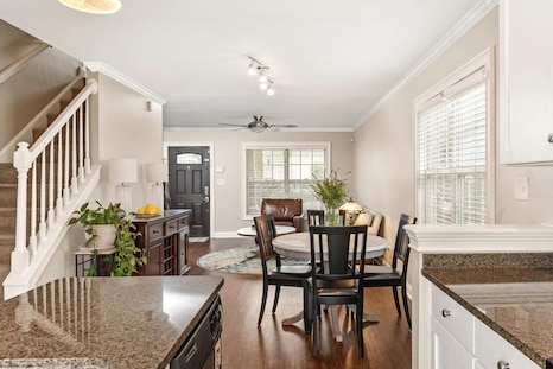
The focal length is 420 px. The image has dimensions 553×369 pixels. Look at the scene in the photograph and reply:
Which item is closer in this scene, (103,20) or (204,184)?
(103,20)

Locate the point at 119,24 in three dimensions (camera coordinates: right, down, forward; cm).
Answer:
(-119, -122, 338)

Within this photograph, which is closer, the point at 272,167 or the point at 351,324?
the point at 351,324

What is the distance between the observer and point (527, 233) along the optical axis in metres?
1.84

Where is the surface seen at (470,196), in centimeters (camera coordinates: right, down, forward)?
(145, 9, 304)

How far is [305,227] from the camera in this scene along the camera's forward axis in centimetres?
758

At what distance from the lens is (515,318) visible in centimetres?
119

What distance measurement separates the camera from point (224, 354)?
308cm

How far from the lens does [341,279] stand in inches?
121

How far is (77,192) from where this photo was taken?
411cm

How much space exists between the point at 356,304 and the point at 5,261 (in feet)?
9.18

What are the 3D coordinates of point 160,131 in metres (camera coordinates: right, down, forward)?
(-1.66, -0.77, 6.30)

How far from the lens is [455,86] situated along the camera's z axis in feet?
10.4

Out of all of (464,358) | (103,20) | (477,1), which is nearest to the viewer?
(464,358)

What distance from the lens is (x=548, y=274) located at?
173 cm

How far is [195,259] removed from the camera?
6.87 metres

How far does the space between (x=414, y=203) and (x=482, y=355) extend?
310 cm

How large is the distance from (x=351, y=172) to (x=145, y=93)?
494cm

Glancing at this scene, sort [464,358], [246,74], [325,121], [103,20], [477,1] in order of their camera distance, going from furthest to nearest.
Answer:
[325,121]
[246,74]
[103,20]
[477,1]
[464,358]

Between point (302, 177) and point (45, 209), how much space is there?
6.11 m

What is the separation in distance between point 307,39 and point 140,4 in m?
1.31

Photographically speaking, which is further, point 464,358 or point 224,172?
point 224,172

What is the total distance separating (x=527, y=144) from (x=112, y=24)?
3062 mm
